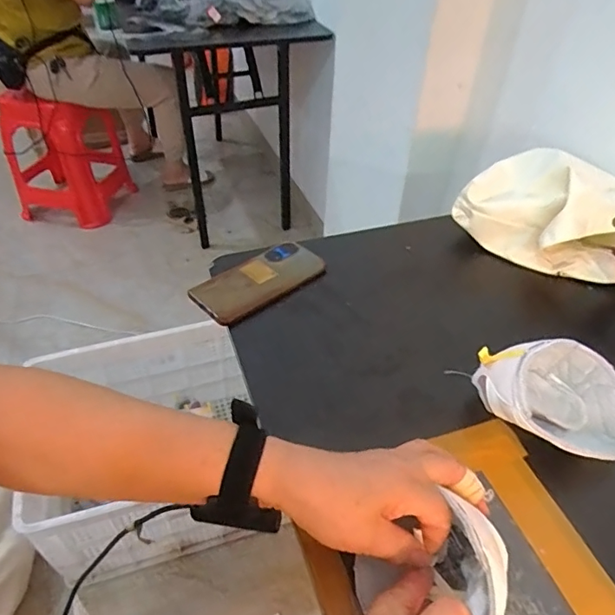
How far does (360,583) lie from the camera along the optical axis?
1.173 feet

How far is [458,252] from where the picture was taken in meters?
0.703

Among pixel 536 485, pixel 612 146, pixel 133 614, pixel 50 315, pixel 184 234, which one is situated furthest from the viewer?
pixel 184 234

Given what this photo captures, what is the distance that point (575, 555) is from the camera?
391 millimetres

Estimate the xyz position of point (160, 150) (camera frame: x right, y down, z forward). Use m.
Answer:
(-0.727, -0.774, 2.462)

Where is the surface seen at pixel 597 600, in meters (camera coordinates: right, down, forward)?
(0.209, 0.212, 0.362)

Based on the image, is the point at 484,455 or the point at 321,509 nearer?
the point at 321,509

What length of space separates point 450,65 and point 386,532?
0.953 m

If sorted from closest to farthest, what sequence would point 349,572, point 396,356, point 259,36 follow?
point 349,572
point 396,356
point 259,36

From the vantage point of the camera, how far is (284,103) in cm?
182.2

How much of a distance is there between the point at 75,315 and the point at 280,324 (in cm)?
138.8

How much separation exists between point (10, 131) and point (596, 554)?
224.5cm

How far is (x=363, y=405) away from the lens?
49.8cm

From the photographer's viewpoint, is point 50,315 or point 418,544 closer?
point 418,544

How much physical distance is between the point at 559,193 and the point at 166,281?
1.437m

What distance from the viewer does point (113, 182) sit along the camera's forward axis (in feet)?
7.123

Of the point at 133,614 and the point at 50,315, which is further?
the point at 50,315

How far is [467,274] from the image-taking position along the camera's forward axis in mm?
674

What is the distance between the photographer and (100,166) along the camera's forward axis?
2216mm

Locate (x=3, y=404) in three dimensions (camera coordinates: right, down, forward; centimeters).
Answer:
(-19.3, 6.2, 30.5)

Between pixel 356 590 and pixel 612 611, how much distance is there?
0.182m

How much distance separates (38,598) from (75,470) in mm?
925

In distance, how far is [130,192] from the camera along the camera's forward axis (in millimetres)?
2238
